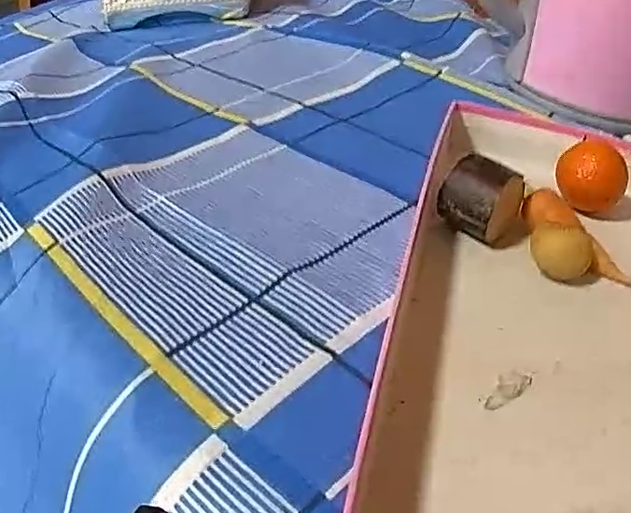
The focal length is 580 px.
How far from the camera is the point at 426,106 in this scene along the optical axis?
1.276 feet

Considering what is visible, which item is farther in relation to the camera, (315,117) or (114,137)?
(315,117)

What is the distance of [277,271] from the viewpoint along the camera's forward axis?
0.795 feet

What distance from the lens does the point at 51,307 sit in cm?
22.6

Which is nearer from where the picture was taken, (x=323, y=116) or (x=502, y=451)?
(x=502, y=451)

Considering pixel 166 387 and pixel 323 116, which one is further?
pixel 323 116

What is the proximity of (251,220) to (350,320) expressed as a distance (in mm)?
83

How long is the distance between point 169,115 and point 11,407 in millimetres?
230

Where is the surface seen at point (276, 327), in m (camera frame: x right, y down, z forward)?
(-0.015, 0.026, 0.214)

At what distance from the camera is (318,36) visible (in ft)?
1.679

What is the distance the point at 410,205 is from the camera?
0.290 meters

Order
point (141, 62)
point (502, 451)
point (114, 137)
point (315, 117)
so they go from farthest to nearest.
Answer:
point (141, 62) → point (315, 117) → point (114, 137) → point (502, 451)

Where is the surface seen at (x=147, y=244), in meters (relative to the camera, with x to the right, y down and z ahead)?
(-0.077, -0.007, 0.256)

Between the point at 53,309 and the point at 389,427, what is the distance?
0.488ft

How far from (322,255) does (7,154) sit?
239 mm

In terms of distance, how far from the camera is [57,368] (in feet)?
0.684

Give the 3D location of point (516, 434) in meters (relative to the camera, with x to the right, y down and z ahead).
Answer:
(0.066, 0.058, 0.174)

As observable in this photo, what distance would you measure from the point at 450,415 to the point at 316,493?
2.09 inches

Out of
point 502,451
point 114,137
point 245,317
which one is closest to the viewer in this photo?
point 502,451

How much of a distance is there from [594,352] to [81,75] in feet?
1.484

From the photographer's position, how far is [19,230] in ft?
0.891

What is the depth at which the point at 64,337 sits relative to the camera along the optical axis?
0.705ft

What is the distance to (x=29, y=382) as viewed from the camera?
21.4 centimetres
